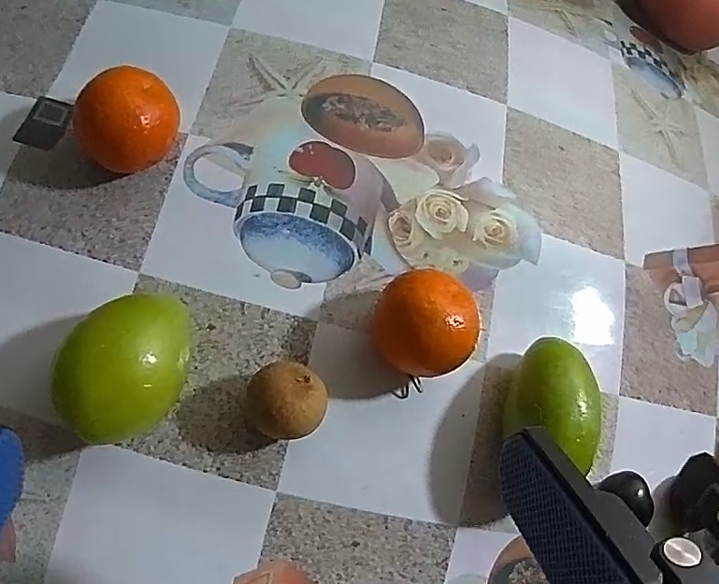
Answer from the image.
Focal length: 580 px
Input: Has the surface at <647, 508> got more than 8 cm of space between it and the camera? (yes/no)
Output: Yes.
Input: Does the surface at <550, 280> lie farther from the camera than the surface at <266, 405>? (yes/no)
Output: Yes.
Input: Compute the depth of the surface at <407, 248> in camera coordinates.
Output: Roughly 22.0 cm.
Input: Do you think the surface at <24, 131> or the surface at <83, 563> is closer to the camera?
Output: The surface at <83, 563>.
